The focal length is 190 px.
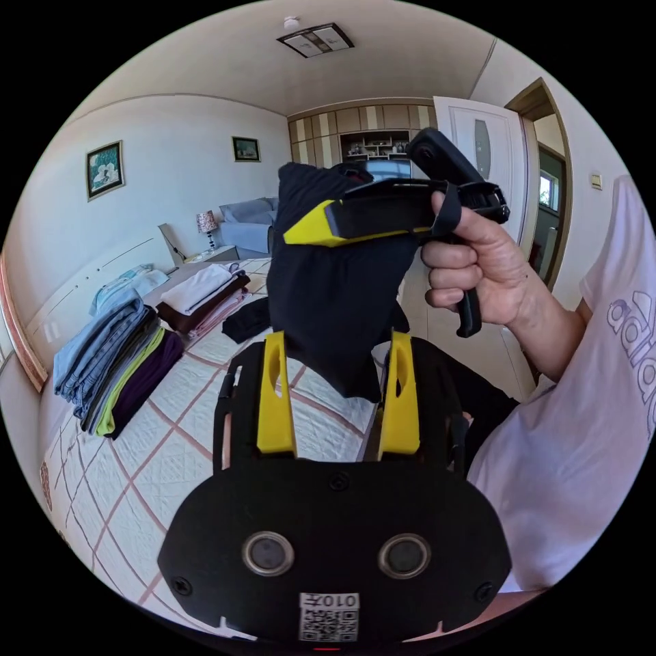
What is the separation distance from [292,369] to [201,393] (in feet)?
0.876

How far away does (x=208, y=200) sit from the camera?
209.3 cm

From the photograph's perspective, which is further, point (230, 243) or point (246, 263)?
point (230, 243)

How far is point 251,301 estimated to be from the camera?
0.821 m

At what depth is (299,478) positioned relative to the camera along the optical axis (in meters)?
0.047

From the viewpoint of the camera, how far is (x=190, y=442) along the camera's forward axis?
0.328 meters

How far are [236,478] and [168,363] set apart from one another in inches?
28.15

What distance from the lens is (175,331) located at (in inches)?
23.56

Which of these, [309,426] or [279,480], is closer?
[279,480]

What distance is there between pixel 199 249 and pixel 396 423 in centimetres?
314.2

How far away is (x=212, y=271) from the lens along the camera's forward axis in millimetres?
750

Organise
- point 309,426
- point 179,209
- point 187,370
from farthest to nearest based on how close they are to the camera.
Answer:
1. point 179,209
2. point 187,370
3. point 309,426

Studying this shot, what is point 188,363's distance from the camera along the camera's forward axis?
53.7 cm

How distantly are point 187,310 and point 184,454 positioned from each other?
0.492 metres

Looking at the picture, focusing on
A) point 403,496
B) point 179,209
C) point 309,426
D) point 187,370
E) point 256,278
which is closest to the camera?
point 403,496

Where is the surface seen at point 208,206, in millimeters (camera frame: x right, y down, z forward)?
(-1793, -1915, 2131)

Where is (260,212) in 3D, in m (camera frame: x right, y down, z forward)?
(-1.150, -2.043, 2.720)

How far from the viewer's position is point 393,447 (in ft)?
0.198

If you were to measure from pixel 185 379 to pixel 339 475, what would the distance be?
629 mm

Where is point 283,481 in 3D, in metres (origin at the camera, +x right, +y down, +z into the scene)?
(-0.013, 0.043, 0.046)

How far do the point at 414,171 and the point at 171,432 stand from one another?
16.151ft

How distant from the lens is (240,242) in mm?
2316

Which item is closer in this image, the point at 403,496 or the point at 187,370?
the point at 403,496
